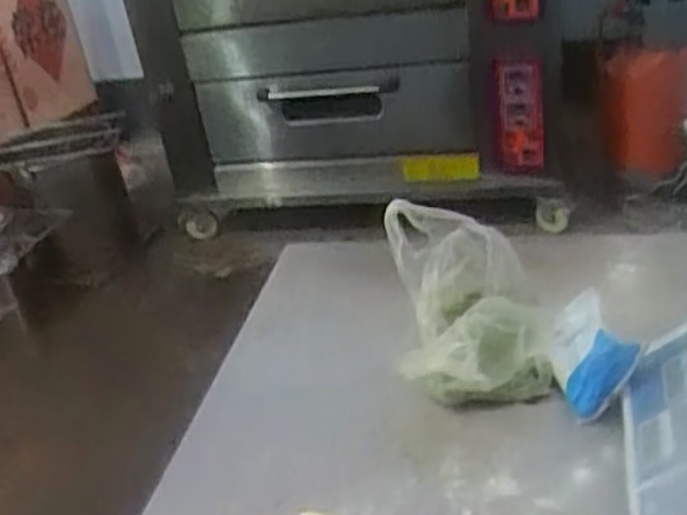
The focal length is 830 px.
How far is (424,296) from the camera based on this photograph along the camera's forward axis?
104.8cm

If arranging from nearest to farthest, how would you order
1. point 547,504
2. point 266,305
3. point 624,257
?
1. point 547,504
2. point 266,305
3. point 624,257

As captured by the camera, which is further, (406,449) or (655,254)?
(655,254)

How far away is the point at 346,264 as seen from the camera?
1.162 meters

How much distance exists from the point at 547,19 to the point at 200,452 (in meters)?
2.089

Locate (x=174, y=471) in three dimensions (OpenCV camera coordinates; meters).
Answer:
(-0.177, 0.224, 0.864)

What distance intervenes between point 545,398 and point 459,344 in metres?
0.115

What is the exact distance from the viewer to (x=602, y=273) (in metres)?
1.110

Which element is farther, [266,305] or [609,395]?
[266,305]

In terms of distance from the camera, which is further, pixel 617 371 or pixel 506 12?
pixel 506 12

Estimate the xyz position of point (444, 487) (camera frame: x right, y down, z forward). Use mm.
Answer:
(103, 236, 849)

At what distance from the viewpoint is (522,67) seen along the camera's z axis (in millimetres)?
2818

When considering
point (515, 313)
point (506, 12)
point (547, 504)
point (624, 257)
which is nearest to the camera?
point (547, 504)

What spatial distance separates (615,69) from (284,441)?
2.221m

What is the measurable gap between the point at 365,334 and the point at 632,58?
1.875 metres

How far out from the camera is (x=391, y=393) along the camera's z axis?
934 millimetres

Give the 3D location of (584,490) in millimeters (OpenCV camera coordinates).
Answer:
(243, 235, 836)

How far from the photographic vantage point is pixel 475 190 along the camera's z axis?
2.705m

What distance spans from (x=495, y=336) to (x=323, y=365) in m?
0.209

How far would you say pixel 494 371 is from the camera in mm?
901

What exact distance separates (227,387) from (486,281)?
0.365 m

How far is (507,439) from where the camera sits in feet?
2.960

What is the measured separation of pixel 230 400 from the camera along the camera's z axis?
946 mm
